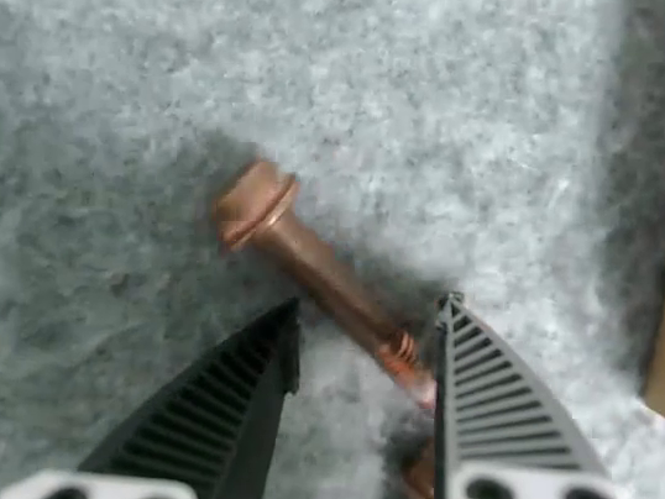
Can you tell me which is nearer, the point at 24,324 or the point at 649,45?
the point at 24,324

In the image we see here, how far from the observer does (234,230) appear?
4.44 inches

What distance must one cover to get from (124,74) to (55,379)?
63 mm

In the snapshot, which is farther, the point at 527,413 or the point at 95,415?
the point at 95,415

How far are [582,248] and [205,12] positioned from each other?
10.4 cm

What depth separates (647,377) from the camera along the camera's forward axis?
14.9 centimetres

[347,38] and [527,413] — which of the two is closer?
[527,413]

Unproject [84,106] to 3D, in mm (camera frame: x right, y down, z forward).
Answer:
(-49, -28, 108)

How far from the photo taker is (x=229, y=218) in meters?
0.113

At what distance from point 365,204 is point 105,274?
2.26 inches

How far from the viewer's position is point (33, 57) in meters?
0.106

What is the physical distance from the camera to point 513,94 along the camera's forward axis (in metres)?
0.132

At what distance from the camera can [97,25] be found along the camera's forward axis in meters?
0.109

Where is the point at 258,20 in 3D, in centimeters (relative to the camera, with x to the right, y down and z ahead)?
(-1.6, -4.9, 11.7)

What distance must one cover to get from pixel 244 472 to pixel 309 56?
8.5 cm

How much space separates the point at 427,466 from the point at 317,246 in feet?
0.191

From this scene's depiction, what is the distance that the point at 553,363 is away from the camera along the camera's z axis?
14.2cm

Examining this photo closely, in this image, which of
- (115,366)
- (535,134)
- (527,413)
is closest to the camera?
(527,413)

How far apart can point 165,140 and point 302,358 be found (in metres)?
0.057

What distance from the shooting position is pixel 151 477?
0.273ft

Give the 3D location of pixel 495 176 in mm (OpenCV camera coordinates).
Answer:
(39, -17, 133)

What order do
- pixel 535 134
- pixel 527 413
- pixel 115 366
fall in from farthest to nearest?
pixel 535 134, pixel 115 366, pixel 527 413

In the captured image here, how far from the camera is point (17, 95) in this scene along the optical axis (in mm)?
105
